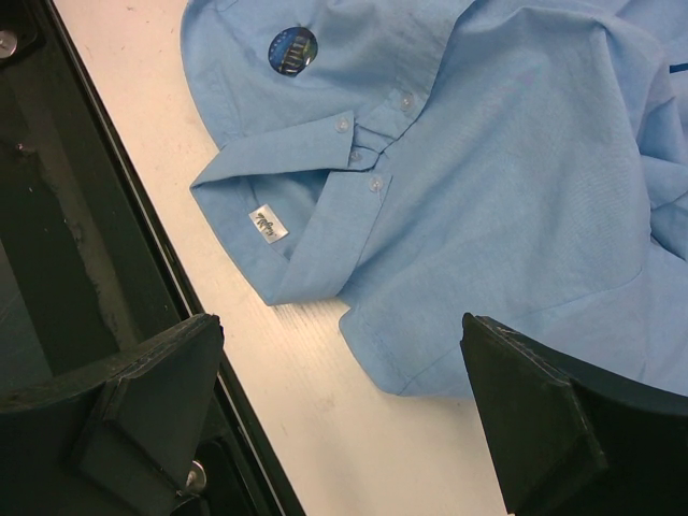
Measured across, the brooch comes to four centimetres.
The estimated depth of the black rail from the camera is thirty-nine centimetres.
Measured from the camera, the white neck label is thirty-four centimetres away.
For the brooch versus the shirt, the deeper object is the brooch.
